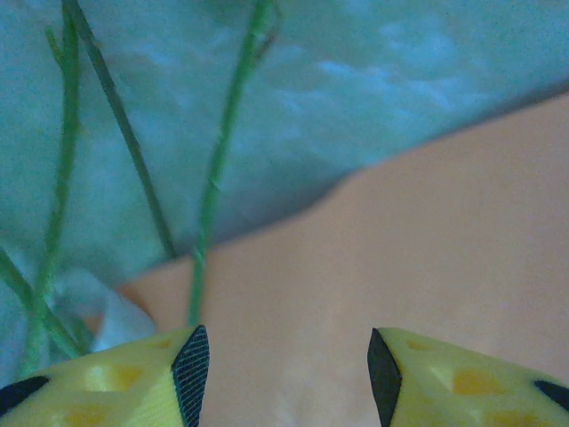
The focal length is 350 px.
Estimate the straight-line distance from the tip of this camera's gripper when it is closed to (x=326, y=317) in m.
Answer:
0.098

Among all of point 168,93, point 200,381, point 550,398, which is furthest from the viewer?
point 168,93

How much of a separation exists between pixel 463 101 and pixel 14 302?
228mm

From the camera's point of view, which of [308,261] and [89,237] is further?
[308,261]

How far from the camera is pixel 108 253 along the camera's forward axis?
0.148m

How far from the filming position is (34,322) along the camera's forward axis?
0.143m

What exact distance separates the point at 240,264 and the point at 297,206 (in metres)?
0.039

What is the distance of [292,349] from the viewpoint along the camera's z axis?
186 mm

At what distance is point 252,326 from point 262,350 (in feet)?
0.053

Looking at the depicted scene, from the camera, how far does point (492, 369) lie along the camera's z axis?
67 millimetres

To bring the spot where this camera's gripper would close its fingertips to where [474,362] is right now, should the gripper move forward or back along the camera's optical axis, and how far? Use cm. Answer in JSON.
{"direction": "back", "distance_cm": 2.5}

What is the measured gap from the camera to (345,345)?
0.641 feet

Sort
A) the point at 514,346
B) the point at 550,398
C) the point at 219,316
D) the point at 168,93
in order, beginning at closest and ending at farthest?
the point at 550,398, the point at 168,93, the point at 219,316, the point at 514,346

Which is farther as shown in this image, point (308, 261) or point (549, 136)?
point (549, 136)

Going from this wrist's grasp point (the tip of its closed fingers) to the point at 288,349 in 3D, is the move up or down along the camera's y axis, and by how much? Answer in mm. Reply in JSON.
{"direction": "down", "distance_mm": 42}

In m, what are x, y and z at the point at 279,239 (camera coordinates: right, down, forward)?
(-0.002, 0.013, 0.169)

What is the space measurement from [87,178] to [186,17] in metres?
0.075

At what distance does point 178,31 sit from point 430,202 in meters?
0.148

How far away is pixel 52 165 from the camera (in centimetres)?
13.5

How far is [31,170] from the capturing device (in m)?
0.133

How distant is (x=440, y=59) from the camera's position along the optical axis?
6.74 inches

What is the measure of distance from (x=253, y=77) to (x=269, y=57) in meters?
0.011

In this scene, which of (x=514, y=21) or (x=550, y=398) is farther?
(x=514, y=21)

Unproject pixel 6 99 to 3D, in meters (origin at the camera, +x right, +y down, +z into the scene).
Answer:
(-0.101, -0.041, 0.126)

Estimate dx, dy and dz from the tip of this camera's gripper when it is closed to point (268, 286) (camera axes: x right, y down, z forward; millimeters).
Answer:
(-9, 6, 78)

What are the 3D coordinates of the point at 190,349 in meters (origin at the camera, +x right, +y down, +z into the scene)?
(-0.022, 0.031, 0.080)

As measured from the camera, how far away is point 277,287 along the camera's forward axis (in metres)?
0.175
